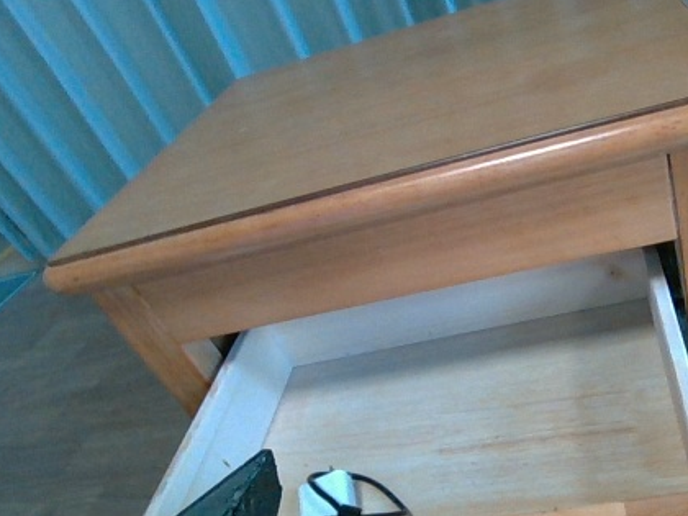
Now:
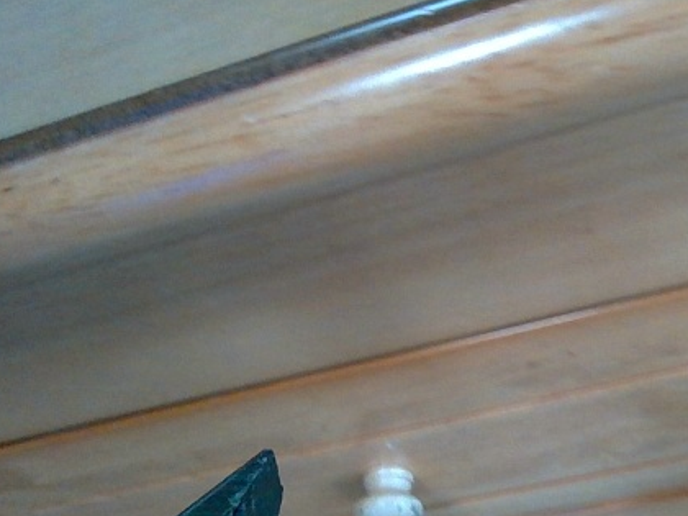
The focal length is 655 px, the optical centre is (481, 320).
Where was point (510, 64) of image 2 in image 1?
[491, 170]
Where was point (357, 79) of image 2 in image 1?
[450, 172]
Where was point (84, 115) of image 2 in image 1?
[371, 179]
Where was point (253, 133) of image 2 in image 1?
[420, 185]
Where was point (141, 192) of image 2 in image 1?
[385, 200]
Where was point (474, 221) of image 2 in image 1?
[483, 224]
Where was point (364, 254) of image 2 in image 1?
[445, 234]
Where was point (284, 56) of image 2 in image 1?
[431, 165]
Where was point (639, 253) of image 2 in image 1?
[544, 243]
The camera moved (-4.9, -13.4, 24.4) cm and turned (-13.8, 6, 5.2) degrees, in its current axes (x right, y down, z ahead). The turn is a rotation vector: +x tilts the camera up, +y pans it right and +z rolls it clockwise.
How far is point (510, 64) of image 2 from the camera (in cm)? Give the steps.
Same point in image 1: (491, 170)
Lens distortion: small
Without the rotation = (491, 170) rotated by (13.8, -6, -5.2) degrees = (397, -8)
Shift in x = 397 - 510 = -113 px
Pixels from centre = 397 - 481 = -84 px
Depth = (focal length × move right - pixels from centre × move ahead) / shift = (655 × (-4.9) - (-84) × 24.4) / (-113) = (-3209.5 - (-2049.6)) / (-113) = -1159.9 / (-113) = 10.3 cm
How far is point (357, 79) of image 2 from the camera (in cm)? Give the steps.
Same point in image 1: (450, 172)
Lens distortion: small
Without the rotation = (450, 172) rotated by (13.8, -6, -5.2) degrees = (352, -3)
Shift in y = -3 - 79 = -82 px
Pixels from centre = -3 - 320 = -323 px
Depth = (focal length × move down - pixels from centre × move ahead) / shift = (655 × (-13.4) - (-323) × 24.4) / (-82) = (-8777 - (-7881.2)) / (-82) = -895.8 / (-82) = 10.9 cm
